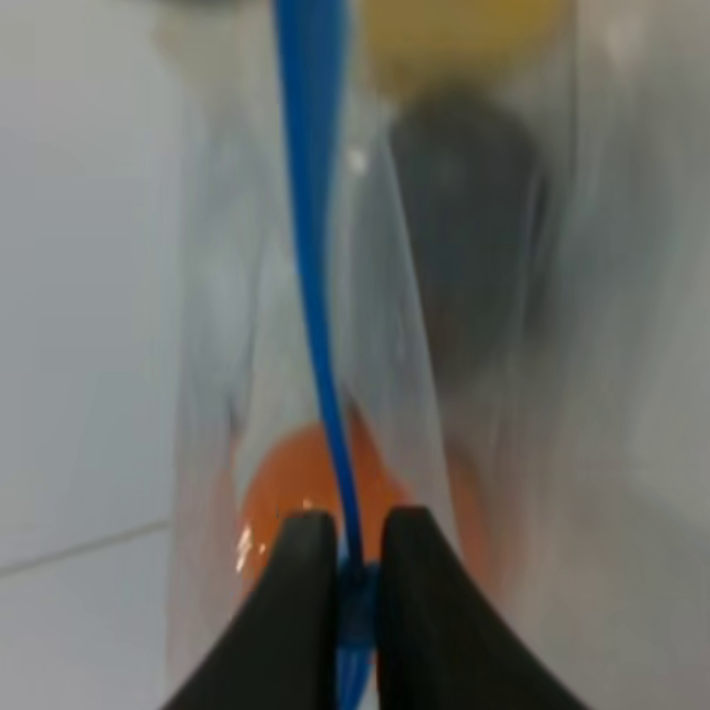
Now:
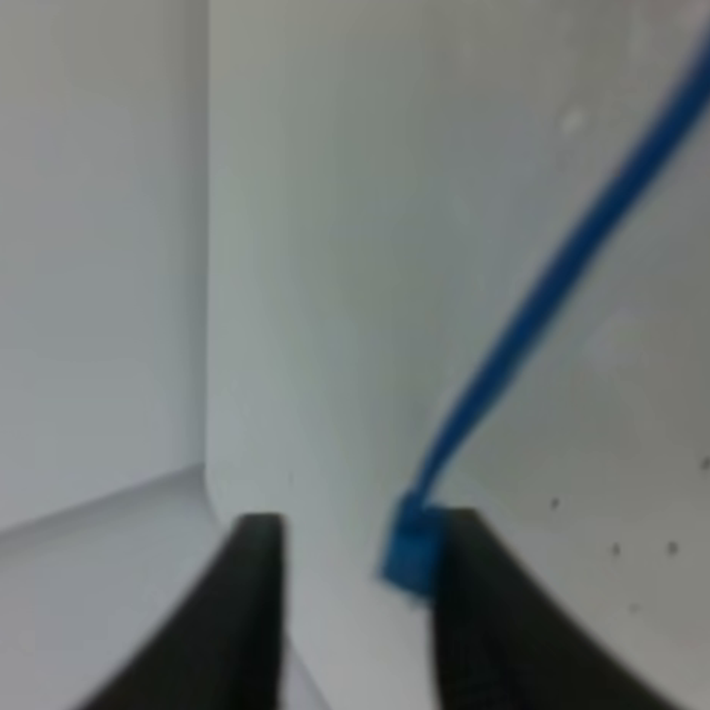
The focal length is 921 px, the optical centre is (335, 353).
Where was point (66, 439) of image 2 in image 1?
out of view
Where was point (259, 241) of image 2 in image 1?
out of view
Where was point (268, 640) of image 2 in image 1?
on the gripper
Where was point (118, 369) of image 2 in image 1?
out of view
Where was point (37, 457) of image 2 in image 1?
out of view
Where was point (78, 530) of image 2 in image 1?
out of view
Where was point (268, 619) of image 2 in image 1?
on the gripper
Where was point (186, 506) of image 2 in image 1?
out of view
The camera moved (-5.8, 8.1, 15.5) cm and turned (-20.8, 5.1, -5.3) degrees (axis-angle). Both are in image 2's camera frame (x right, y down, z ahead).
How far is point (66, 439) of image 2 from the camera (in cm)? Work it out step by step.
Same point in image 1: out of view, so can't triangulate
Estimated depth ≈ 57.6 cm
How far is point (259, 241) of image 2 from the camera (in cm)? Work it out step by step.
Same point in image 1: out of view, so can't triangulate
Estimated depth ≈ 41.5 cm
